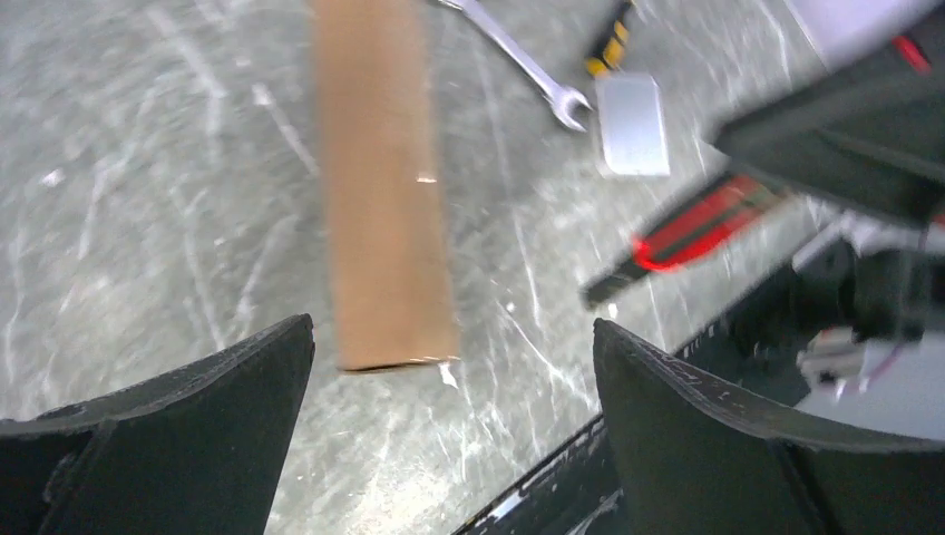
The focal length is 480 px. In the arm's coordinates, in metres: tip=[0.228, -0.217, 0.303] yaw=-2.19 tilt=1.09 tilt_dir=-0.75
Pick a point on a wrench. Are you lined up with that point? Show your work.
Wrench: pixel (562, 95)
Going straight down, the gripper lands at: (409, 341)
Error right in the picture ≈ 0.166 m
Error up in the picture ≈ 0.260 m
Picture right, in the arm's axes = (cos(yaw), sin(yaw)) = (cos(-2.19), sin(-2.19)) = (-0.580, -0.814)
Picture up, in the arm's axes = (-sin(yaw), cos(yaw)) = (0.814, -0.580)
Move = error right × picture right + error up × picture up = 0.166 × (-0.580, -0.814) + 0.260 × (0.814, -0.580) = (0.115, -0.286) m
New position = tip + move = (0.228, -0.217) + (0.115, -0.286) = (0.343, -0.503) m
Length of the move = √(0.115² + (-0.286)²) = 0.308 m
Lined up (within 0.02 m)? 0.308 ≥ 0.02, so no
